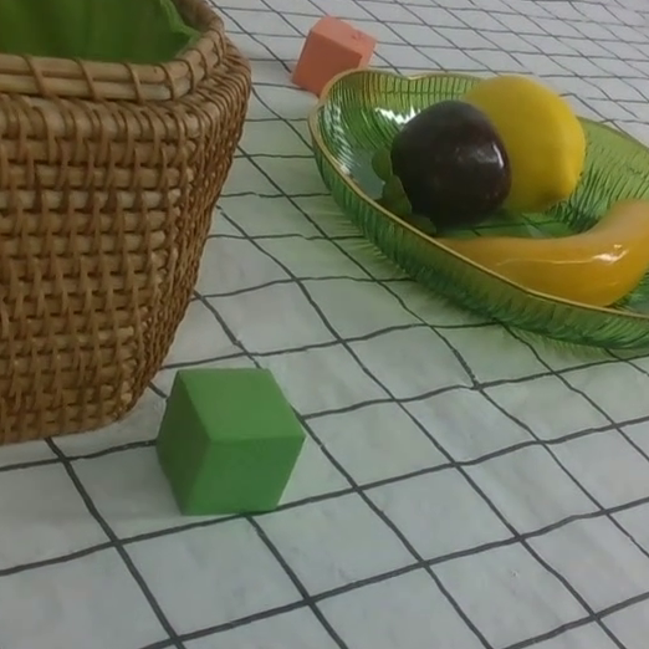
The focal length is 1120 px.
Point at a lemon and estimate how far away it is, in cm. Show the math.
Position in the image: (525, 107)
Opposite edges: (508, 75), (556, 203)
Size in pixels = √((556 - 508)² + (203 - 75)²) = 137 px
Physical size ≈ 7.4 cm
Distance from the camera = focal length · physical size / size in pixels = 1120 · 7.4 / 137 = 60.5 cm
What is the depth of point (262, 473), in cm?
37.1
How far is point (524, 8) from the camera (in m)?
1.026
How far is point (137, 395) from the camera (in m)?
0.391
